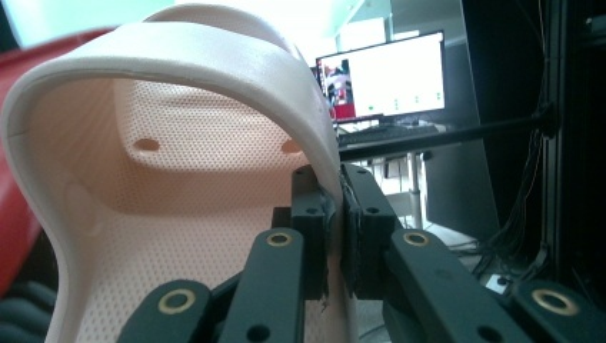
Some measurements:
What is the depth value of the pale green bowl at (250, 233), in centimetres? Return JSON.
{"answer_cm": null}
